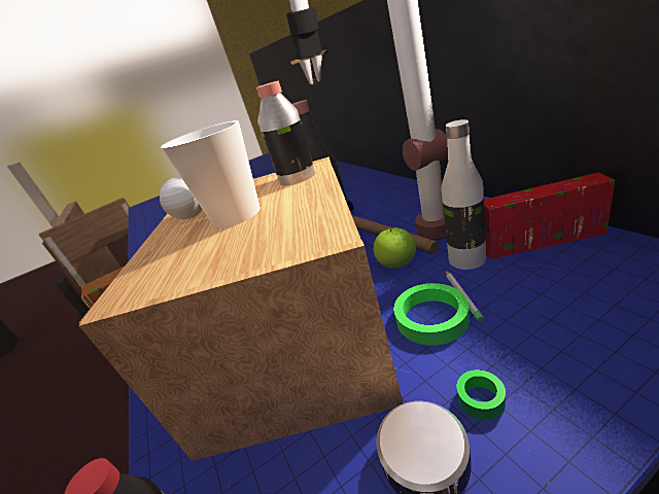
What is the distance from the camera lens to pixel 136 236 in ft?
3.819

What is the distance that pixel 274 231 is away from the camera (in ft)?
1.186

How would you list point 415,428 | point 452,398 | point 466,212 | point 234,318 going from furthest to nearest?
1. point 466,212
2. point 452,398
3. point 415,428
4. point 234,318

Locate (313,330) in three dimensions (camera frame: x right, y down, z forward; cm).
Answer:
(-1.5, 8.0, 32.6)

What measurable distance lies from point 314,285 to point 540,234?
17.07 inches

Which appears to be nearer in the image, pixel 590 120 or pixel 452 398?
pixel 452 398

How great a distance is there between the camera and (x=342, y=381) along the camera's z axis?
363 mm

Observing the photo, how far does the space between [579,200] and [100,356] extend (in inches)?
100.52

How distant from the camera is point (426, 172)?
61.2 cm

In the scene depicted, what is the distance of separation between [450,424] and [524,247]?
35.5cm

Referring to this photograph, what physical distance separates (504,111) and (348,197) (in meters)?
0.443

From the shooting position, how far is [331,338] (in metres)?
0.333

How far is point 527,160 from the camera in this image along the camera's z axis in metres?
0.638

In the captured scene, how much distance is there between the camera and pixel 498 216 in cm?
53.5

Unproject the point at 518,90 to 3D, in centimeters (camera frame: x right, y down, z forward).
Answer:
(32.7, -27.2, 59.4)

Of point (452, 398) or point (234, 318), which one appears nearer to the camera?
point (234, 318)

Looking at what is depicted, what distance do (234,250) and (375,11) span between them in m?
0.739

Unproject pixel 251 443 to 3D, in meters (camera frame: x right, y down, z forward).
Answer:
(-0.090, 0.227, 0.397)

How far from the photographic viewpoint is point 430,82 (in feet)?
2.464

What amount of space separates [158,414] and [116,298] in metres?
0.133

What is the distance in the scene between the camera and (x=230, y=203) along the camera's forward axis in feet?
1.277

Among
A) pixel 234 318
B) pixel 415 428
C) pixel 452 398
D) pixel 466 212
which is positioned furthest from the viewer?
pixel 466 212

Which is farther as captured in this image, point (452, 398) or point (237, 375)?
point (452, 398)
